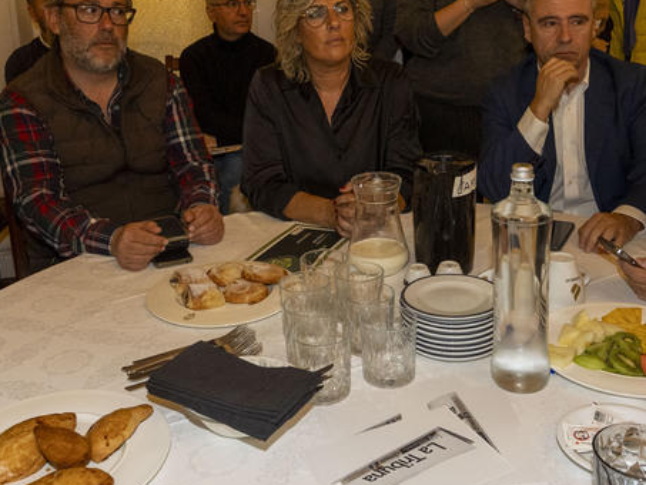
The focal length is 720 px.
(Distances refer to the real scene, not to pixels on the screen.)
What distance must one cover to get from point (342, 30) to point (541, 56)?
2.19 ft

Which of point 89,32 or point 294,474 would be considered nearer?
point 294,474

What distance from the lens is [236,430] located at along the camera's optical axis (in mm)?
1133

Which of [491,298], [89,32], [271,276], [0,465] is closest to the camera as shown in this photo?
[0,465]

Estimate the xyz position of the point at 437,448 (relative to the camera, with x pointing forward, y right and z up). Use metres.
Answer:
(1.09, 0.17, -0.29)

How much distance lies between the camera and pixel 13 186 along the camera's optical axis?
2332 mm

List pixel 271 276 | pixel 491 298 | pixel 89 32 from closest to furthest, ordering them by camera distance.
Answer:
pixel 491 298 < pixel 271 276 < pixel 89 32

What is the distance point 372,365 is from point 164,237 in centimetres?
77

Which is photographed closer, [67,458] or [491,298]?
[67,458]

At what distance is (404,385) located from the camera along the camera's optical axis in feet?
4.14

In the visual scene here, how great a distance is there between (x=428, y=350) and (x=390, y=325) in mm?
127

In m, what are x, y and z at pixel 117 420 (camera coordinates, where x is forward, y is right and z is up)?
(1.13, -0.30, -0.25)

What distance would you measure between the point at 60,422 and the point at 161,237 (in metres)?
0.73

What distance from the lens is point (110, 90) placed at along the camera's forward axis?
8.18 feet

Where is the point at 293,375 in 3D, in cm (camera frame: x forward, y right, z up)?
(117, -4, -20)

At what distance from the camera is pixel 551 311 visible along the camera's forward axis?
137cm

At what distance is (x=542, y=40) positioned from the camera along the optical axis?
2250 millimetres

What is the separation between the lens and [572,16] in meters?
2.19

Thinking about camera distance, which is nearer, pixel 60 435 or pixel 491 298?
pixel 60 435

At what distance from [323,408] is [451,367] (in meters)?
0.25

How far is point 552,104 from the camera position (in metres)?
2.10

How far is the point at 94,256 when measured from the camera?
1927 millimetres

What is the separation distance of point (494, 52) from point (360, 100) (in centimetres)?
116
